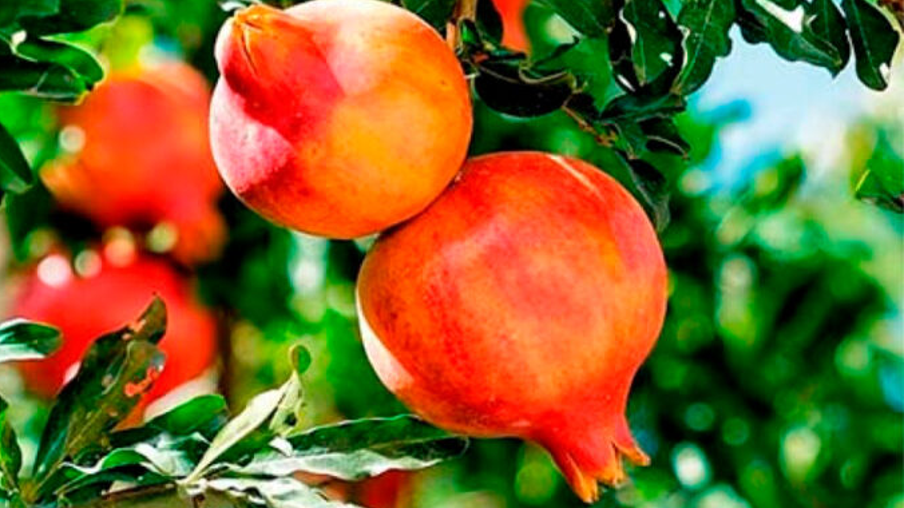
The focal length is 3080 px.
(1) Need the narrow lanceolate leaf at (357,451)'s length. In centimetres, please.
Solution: 6.5 centimetres
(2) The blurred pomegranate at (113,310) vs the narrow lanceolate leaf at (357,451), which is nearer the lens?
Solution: The narrow lanceolate leaf
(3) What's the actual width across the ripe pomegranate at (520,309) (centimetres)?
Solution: 9.1 centimetres
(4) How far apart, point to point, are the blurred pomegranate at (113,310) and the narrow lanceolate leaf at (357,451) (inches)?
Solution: 15.6 inches
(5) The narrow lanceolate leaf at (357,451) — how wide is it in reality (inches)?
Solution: 0.6 inches
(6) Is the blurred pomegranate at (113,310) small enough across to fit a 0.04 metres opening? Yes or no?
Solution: No
